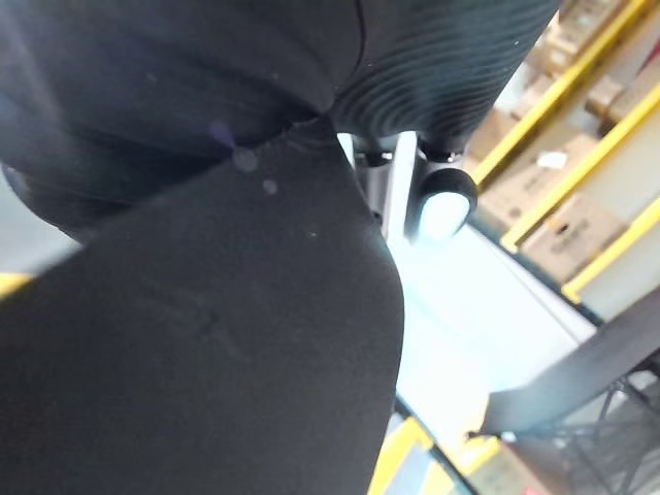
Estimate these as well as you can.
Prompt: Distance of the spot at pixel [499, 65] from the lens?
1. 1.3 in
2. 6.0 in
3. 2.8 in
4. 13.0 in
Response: 3

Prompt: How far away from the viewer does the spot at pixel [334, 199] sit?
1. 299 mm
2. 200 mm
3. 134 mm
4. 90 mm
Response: 4

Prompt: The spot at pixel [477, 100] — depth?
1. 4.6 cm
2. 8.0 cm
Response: 2

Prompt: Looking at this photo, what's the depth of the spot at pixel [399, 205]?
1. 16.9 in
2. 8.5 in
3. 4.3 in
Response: 3

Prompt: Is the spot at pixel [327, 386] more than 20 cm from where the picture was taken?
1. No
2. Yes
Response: 1

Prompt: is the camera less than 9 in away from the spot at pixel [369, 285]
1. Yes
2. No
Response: 1

